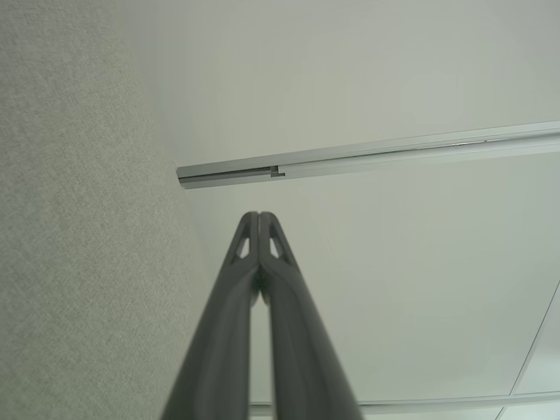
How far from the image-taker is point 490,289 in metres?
0.886

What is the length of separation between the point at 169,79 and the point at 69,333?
558 millimetres

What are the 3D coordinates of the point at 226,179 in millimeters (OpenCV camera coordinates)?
(-136, -77, 725)

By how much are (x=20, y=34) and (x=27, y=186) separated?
100mm

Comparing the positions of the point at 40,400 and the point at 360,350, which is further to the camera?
the point at 360,350

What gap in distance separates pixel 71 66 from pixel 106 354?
224mm

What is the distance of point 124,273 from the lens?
243mm

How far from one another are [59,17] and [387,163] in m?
0.651

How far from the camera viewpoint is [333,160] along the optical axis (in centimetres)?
69.3

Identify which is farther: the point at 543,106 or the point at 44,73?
the point at 543,106

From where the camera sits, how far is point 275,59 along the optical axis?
0.573 meters

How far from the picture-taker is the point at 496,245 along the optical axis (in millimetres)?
811

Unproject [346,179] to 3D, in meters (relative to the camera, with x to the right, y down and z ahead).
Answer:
(0.163, -0.076, 0.717)

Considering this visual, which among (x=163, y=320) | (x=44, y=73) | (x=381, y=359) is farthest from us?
(x=381, y=359)

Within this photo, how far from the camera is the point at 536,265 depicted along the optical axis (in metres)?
0.810

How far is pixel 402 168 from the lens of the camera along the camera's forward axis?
0.702m

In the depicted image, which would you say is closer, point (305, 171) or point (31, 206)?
point (31, 206)

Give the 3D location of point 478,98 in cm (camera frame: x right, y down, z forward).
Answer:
(41.8, -23.6, 60.8)

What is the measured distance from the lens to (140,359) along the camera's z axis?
25.1 cm

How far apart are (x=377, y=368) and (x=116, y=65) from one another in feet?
3.808

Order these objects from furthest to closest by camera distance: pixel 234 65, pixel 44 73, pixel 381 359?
pixel 381 359 → pixel 234 65 → pixel 44 73

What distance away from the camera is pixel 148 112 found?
0.338 metres

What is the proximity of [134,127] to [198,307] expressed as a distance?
0.811ft
